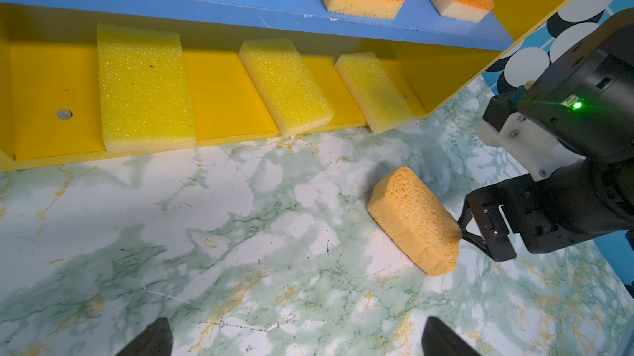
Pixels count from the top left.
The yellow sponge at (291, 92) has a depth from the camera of 296 millimeters.
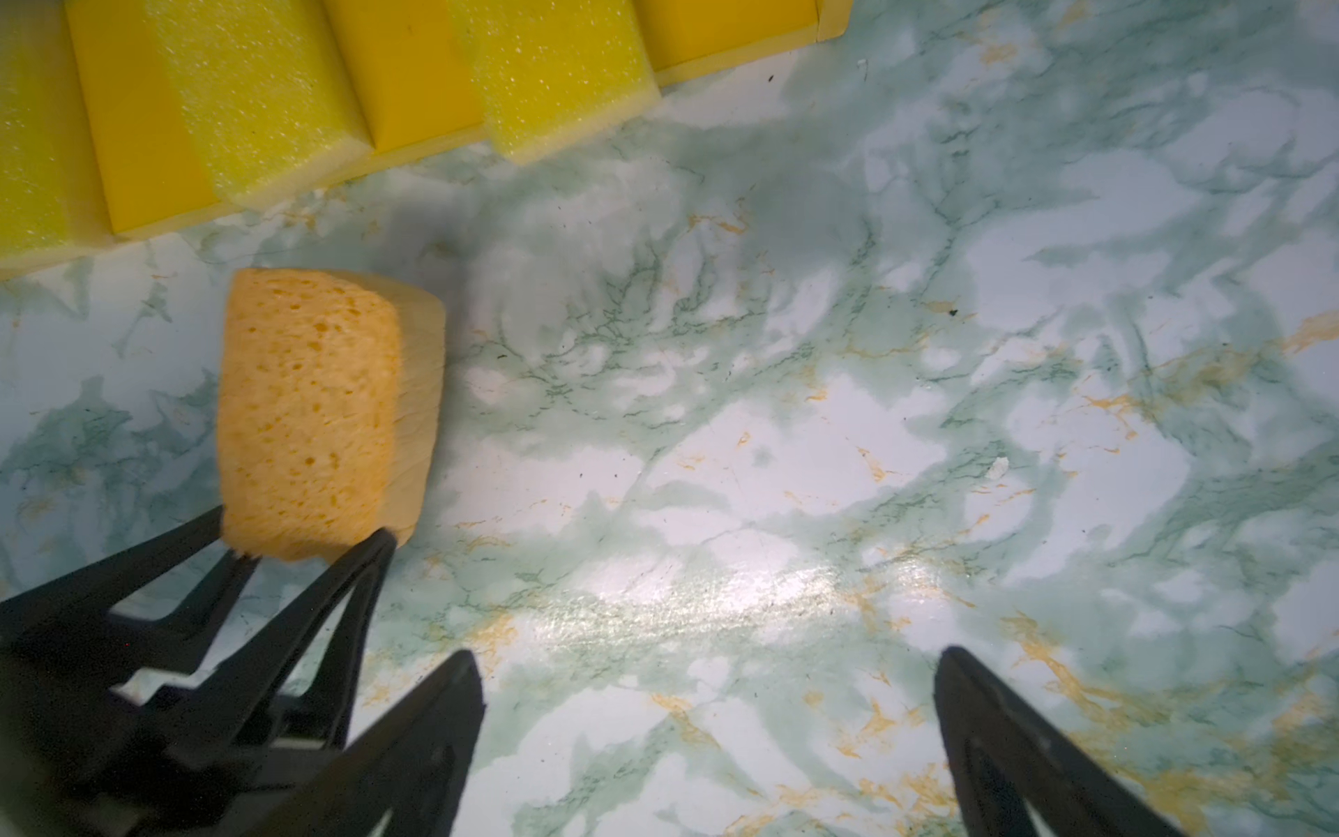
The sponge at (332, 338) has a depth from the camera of 182 millimeters.
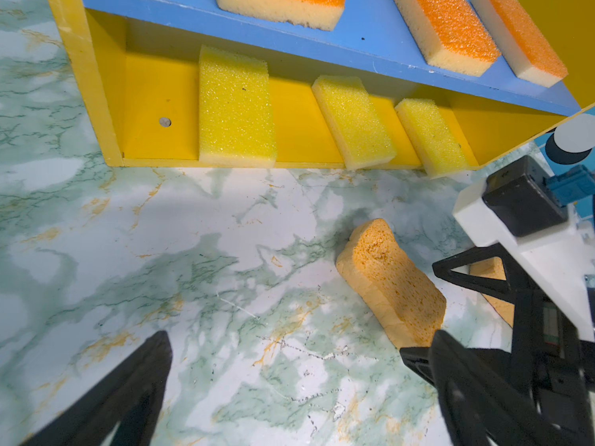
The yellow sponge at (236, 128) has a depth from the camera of 245 millimeters.
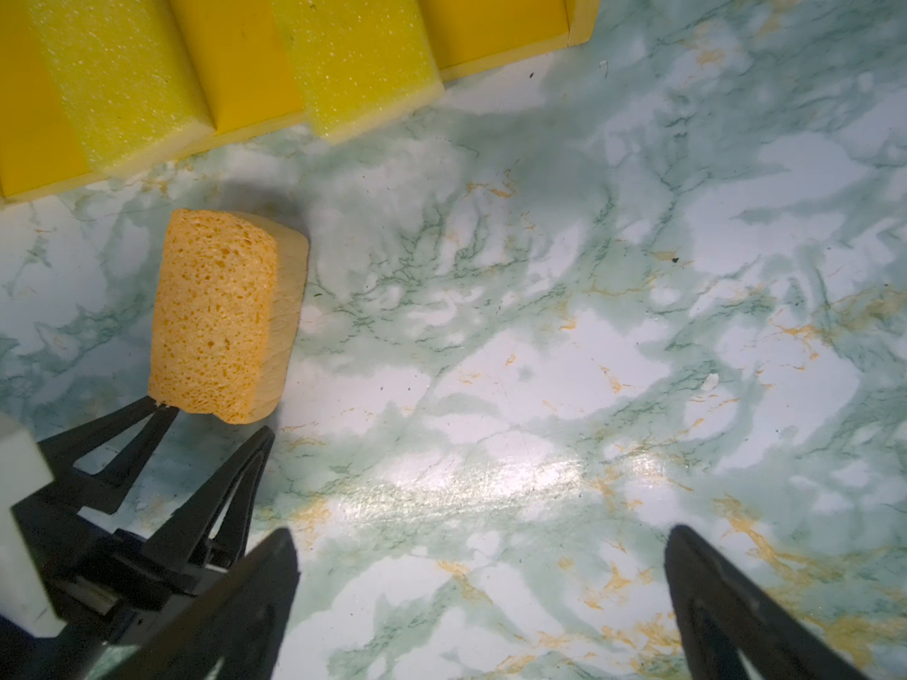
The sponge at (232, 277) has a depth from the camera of 212 millimeters.
